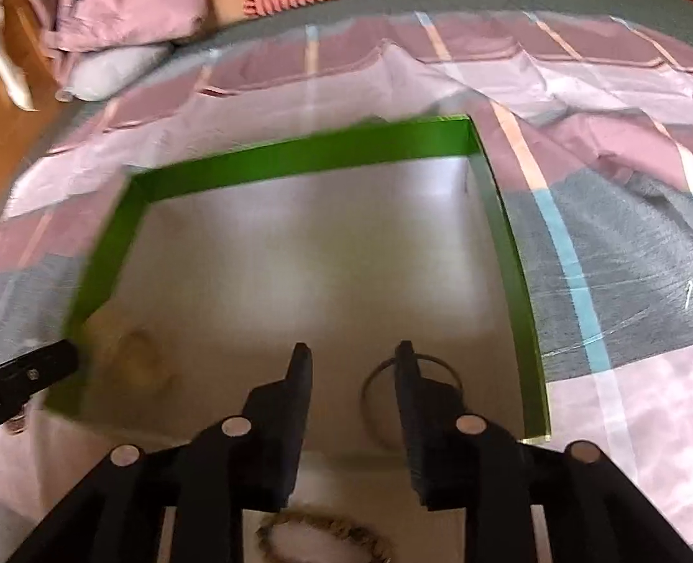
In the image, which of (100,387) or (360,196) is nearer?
(100,387)

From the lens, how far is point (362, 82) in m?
0.42

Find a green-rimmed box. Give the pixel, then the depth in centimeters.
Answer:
[299, 157], 26.8 centimeters

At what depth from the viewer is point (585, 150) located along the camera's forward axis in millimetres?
284

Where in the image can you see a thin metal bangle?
[383,393]

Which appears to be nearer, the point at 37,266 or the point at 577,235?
the point at 577,235

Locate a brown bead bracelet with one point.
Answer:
(327, 545)

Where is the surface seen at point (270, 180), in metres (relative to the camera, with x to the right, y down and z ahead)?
(-0.059, -0.078, 0.286)

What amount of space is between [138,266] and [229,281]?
8.3 centimetres

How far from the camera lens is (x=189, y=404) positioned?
238 mm

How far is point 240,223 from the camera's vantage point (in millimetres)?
320

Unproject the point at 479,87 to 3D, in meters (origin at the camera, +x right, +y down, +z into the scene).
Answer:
(0.153, -0.222, 0.382)

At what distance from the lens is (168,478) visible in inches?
2.59

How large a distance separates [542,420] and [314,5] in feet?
2.91

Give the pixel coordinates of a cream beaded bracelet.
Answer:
(135,350)

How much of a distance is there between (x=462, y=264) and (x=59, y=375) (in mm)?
259

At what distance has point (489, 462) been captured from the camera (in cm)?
6.6

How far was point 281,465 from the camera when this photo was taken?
7.2 cm

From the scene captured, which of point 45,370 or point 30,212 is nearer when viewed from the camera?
point 45,370

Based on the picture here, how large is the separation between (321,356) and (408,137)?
159mm

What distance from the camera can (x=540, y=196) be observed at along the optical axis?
275 millimetres
